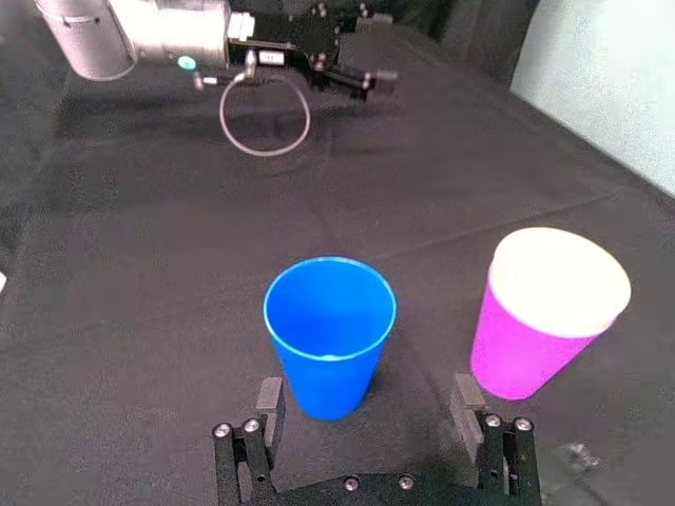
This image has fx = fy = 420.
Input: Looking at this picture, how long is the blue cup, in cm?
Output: ~8.3 cm
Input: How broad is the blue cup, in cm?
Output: ~5.9 cm
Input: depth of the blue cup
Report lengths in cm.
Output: ~24.4 cm
